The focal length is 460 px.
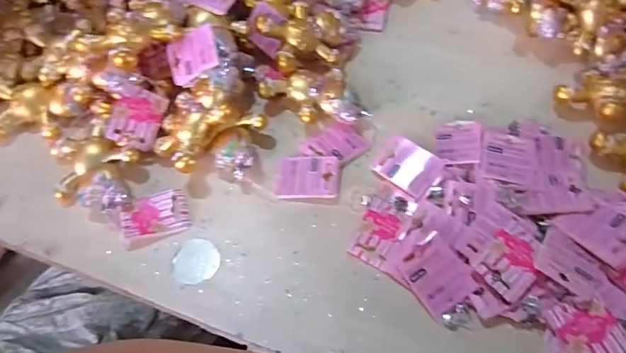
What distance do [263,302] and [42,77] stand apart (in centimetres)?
35.1

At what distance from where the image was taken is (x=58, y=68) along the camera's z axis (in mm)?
504

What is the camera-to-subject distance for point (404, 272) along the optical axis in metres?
0.40

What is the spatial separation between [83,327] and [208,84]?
32.6cm

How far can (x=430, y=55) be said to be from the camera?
1.837ft

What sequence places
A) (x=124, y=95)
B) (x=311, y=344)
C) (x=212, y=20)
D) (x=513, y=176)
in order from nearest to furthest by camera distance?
(x=311, y=344)
(x=513, y=176)
(x=124, y=95)
(x=212, y=20)

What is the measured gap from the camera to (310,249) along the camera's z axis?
424 mm

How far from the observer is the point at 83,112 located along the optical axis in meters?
0.50

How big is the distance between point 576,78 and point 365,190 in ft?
0.97

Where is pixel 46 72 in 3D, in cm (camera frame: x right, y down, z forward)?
(-29.4, -11.5, 50.8)

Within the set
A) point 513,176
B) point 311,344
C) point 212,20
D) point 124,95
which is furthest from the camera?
point 212,20

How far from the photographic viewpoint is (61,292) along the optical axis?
571mm

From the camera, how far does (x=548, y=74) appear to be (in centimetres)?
53.4

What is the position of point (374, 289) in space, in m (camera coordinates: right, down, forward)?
(0.053, 0.099, 0.401)

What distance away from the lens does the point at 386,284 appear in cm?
40.2

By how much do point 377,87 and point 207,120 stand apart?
20.2cm

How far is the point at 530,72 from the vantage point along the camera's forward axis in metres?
0.54

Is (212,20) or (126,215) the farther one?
(212,20)

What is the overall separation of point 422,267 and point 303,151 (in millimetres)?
173

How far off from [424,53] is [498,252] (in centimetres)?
27.9

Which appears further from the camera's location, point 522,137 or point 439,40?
point 439,40

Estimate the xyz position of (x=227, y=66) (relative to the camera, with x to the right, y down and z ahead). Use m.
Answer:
(-0.086, -0.110, 0.462)

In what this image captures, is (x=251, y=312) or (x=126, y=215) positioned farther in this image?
(x=126, y=215)
